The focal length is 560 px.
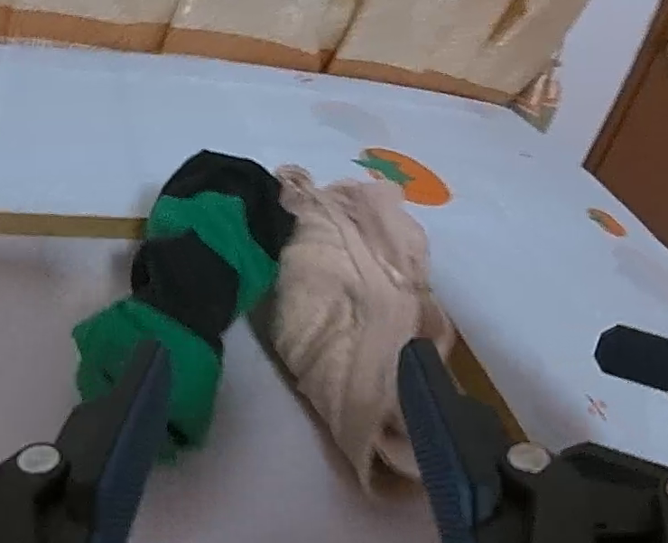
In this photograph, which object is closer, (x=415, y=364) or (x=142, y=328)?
(x=415, y=364)

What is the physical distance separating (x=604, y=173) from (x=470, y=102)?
21.37 inches

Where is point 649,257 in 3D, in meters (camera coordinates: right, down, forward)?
(0.332, -0.007, 0.513)

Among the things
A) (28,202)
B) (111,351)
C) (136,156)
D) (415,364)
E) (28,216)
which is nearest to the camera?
(415,364)

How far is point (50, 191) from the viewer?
291 millimetres

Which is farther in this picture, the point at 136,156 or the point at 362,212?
the point at 136,156

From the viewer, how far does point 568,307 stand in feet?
1.257

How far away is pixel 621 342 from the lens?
0.560 ft

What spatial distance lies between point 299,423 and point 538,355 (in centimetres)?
17.1

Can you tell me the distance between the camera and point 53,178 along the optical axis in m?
0.300

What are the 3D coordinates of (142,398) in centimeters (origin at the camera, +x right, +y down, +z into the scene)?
(-3.4, 2.4, 9.4)

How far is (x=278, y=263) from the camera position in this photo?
240 millimetres

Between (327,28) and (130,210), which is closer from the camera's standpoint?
(130,210)

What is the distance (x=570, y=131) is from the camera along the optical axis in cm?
91.5

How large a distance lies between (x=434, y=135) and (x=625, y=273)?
0.236 metres

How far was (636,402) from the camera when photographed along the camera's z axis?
323 mm

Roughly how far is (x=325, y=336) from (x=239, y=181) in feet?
0.244

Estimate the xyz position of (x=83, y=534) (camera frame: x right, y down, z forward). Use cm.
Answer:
(-3.3, 3.7, 6.5)

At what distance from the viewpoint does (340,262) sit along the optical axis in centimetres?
23.6

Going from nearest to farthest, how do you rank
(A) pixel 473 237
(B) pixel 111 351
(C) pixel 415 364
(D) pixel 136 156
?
(C) pixel 415 364 < (B) pixel 111 351 < (D) pixel 136 156 < (A) pixel 473 237

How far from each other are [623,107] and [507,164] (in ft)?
1.903

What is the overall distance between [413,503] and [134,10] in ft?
1.520

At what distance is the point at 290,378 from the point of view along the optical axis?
25.2cm
